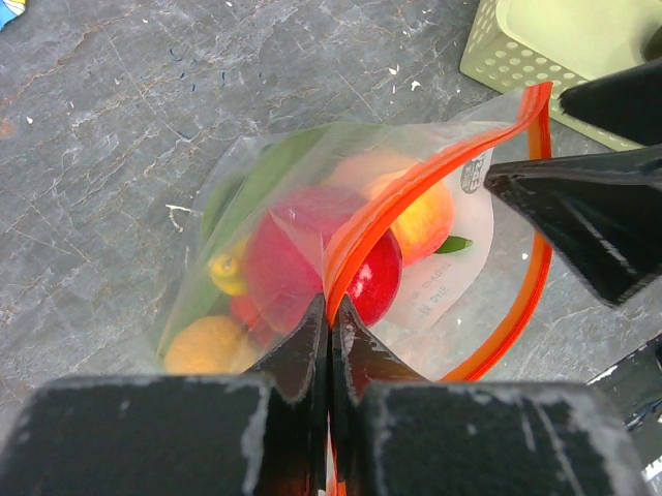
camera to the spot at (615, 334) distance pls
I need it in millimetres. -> 427 millimetres
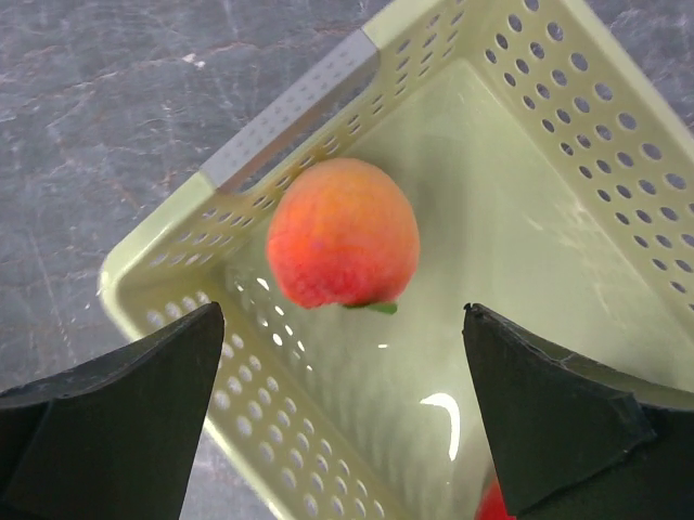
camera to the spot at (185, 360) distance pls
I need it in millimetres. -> 114 millimetres
